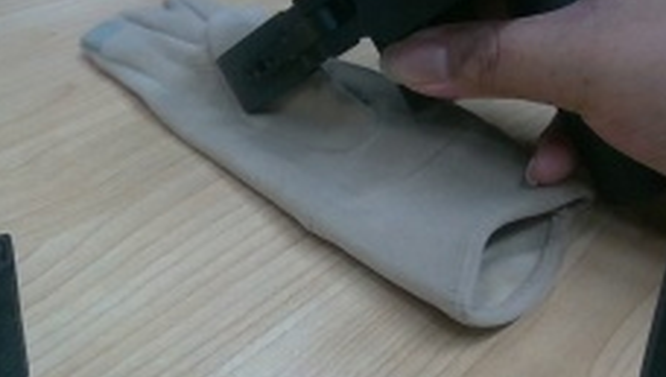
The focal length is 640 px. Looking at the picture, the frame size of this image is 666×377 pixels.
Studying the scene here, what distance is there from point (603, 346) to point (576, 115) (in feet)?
0.240

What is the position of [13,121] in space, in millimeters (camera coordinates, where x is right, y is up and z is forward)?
(-132, 28, 253)

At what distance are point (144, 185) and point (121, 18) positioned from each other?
118mm

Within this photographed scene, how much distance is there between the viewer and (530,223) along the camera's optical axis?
8.23 inches

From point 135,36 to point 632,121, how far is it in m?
0.207

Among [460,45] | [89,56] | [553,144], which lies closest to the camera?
[460,45]

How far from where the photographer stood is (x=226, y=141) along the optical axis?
236mm

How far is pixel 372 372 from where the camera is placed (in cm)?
15.8

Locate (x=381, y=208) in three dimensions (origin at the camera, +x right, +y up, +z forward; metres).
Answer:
(0.015, -0.007, 0.206)

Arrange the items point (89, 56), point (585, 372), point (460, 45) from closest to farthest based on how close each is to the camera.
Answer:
point (585, 372), point (460, 45), point (89, 56)

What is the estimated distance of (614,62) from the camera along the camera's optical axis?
173mm

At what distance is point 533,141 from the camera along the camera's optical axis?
0.249 m

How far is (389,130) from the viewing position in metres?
0.235

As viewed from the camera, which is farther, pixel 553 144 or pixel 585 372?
pixel 553 144

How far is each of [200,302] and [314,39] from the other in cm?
8.7

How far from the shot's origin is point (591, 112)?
0.602 feet

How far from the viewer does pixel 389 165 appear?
0.733ft

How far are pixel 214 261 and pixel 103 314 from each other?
1.44 inches

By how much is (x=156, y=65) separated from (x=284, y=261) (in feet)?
0.422

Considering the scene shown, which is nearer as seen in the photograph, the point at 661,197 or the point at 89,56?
the point at 661,197

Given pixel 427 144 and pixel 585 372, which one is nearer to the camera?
pixel 585 372

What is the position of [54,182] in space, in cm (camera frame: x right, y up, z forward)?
(-10.0, 0.2, 21.9)

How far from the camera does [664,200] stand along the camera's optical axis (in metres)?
0.225
